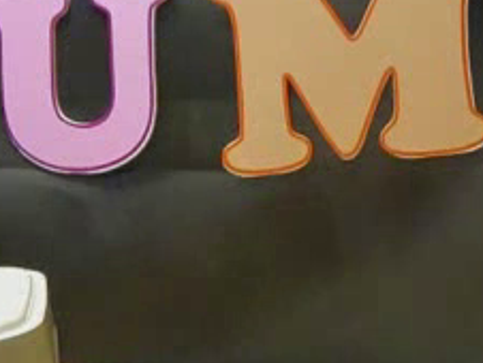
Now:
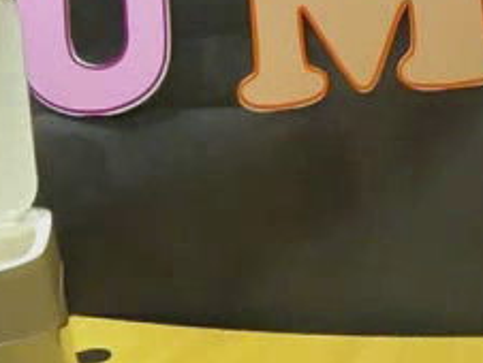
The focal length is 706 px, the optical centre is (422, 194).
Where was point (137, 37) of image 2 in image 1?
[124, 97]
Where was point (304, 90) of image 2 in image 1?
[288, 156]
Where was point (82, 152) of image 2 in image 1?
[67, 211]
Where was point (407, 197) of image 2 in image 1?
[387, 261]
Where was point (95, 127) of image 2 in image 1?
[80, 185]
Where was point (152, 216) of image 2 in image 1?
[137, 277]
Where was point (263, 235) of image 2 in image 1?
[246, 296]
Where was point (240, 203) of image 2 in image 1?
[223, 264]
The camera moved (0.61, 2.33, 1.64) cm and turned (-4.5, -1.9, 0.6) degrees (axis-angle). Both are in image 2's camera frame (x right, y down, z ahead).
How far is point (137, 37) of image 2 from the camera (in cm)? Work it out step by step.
Match in image 1: (124, 97)
Lens distortion: too large to triangulate
Depth by eye ≈ 87.1 cm
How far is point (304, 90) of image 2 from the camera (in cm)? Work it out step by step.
Match in image 1: (288, 156)
Lens distortion: too large to triangulate
Depth by eye ≈ 90.0 cm
